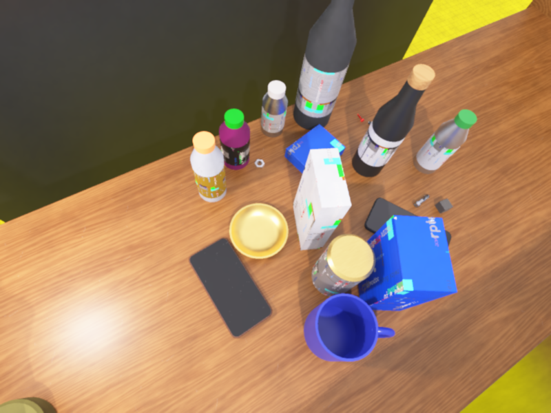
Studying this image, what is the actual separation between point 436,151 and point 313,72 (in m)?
0.26

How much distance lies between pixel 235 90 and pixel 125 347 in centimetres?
79.4

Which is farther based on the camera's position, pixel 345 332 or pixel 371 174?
pixel 371 174

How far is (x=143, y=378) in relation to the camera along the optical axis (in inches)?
18.65

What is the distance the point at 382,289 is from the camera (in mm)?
455

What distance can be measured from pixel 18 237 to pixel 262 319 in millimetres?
413

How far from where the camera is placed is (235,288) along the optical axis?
528 millimetres

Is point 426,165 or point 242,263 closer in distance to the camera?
point 242,263

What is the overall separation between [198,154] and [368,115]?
399mm

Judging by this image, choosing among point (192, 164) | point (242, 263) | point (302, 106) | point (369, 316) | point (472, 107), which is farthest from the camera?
point (472, 107)

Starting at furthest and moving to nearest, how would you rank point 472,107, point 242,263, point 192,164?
point 472,107, point 242,263, point 192,164

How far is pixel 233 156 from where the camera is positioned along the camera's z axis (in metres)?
0.59

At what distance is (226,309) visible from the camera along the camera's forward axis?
1.687 feet

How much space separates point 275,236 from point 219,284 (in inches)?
4.81

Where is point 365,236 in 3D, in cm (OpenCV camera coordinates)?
(15.9, 5.3, 59.4)

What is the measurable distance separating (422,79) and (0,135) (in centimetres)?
86.8

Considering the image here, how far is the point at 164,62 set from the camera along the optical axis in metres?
0.82

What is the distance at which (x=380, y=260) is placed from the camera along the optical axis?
468mm

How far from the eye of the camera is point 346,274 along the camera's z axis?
43.6 centimetres

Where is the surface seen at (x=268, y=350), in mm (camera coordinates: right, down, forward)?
(-11, 216, 503)

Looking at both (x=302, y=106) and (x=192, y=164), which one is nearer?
(x=192, y=164)

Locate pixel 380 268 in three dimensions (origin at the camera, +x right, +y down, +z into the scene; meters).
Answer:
(0.146, 0.086, 0.466)

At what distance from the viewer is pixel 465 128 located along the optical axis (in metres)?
0.55
